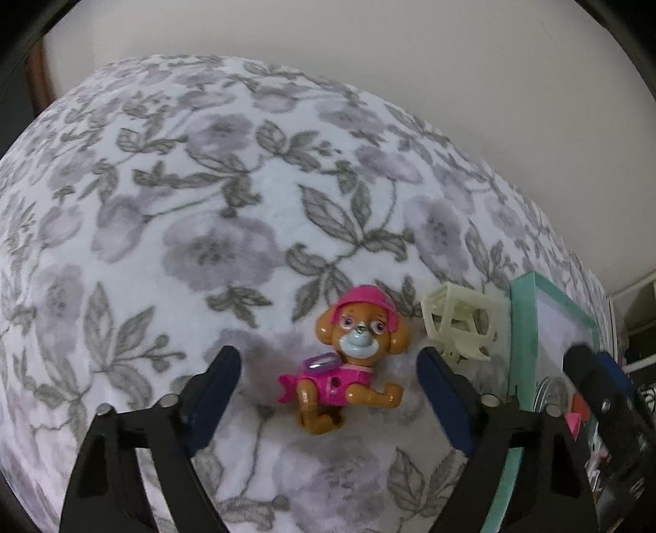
Q1. between the teal-rimmed box at (521, 311) and the toy puppy at (353, 357) which is further from camera
A1. teal-rimmed box

Q2. Work out how far the toy puppy at (353, 357) is from the flowered bedspread at (205, 229). (Unit: cm) Just the number.
A2. 11.7

Q3. Tell me the distance from the viewpoint to the flowered bedspread at (205, 229). (Unit: cm) Just the number.
A3. 14.5

Q4. Depth to the spot at (231, 164), please. (Unit: cm) Just the number.
A4. 16.9

